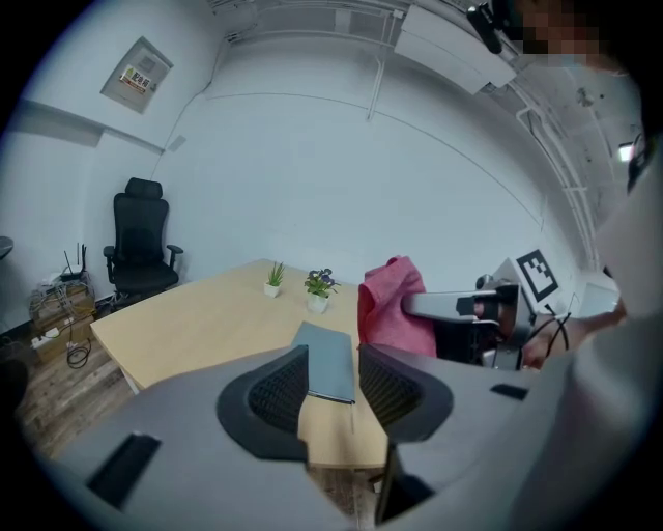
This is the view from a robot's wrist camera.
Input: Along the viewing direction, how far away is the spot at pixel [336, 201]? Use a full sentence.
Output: Relative to the camera, the spot at pixel [336, 201] sits at a depth of 108.4 cm.
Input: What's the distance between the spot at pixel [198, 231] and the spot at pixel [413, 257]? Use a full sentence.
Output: The vector from the spot at pixel [198, 231] to the spot at pixel [413, 257] has a length of 184.4 cm.
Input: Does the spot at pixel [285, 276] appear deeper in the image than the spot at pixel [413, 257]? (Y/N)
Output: N
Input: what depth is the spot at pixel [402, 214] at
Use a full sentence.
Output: Along the camera's viewing axis, the spot at pixel [402, 214] is 107.8 cm out.
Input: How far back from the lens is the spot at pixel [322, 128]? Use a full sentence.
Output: Along the camera's viewing axis, the spot at pixel [322, 128] is 99.8 cm out.
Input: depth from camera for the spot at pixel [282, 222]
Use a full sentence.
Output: Along the camera's viewing axis, the spot at pixel [282, 222] is 111.6 cm out.
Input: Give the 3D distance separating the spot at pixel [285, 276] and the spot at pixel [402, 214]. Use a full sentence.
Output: The Euclidean distance from the spot at pixel [285, 276] to the spot at pixel [402, 214] measures 93.1 cm.
